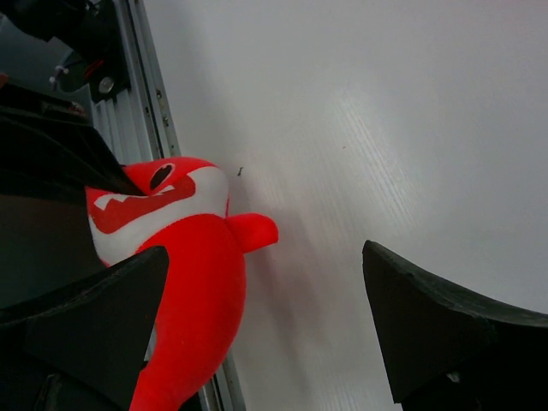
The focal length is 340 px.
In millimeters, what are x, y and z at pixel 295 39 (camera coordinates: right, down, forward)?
(25, -208, 416)

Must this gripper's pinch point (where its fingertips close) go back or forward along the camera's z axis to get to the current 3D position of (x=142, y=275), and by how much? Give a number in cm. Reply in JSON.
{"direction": "back", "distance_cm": 2.7}

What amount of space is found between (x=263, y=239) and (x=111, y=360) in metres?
0.159

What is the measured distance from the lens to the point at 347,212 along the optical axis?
0.346 metres

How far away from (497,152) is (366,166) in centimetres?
11.7

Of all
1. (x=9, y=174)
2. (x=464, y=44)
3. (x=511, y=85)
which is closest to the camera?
(x=9, y=174)

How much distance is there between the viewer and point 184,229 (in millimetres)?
225

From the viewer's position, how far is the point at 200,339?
195 mm

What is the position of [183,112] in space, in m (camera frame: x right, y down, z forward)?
(-0.125, -0.129, 0.459)

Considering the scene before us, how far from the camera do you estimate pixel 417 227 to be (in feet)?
1.043

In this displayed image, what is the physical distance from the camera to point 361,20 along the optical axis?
0.389 meters

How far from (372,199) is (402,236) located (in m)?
0.046

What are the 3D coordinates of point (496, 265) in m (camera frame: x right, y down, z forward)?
(0.189, 0.049, 0.287)

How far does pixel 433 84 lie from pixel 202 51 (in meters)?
0.307

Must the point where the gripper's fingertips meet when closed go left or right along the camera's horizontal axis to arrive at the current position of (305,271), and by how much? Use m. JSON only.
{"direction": "right", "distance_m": 0.036}

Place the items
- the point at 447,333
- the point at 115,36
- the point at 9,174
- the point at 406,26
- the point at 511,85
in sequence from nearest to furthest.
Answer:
the point at 447,333
the point at 9,174
the point at 511,85
the point at 406,26
the point at 115,36

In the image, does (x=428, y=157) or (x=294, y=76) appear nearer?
(x=428, y=157)

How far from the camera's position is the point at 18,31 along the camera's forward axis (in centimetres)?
66.2

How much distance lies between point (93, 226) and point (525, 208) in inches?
13.78

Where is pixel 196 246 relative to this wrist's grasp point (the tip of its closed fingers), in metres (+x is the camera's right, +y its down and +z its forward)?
(-0.046, 0.005, 0.069)

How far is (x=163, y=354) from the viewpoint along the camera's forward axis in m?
0.192

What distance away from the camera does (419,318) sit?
90 millimetres

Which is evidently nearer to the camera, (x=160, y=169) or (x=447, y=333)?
(x=447, y=333)

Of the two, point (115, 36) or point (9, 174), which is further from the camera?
point (115, 36)

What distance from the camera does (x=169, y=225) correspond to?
227mm

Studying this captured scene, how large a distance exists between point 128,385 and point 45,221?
19.67 inches

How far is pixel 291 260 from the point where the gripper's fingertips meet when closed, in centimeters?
21.1
